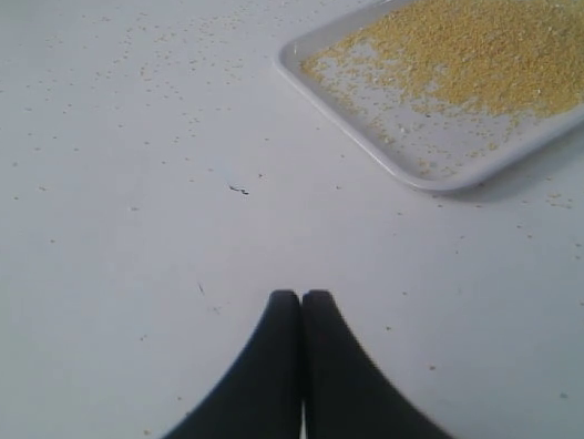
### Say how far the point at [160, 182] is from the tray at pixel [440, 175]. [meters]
0.169 m.

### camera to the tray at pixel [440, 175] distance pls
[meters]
0.313 m.

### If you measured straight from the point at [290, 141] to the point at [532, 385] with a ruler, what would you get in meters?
0.195 m.

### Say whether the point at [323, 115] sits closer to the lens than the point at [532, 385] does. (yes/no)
No.

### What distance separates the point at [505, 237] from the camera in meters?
0.279 m.

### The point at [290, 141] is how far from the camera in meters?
0.350 m.

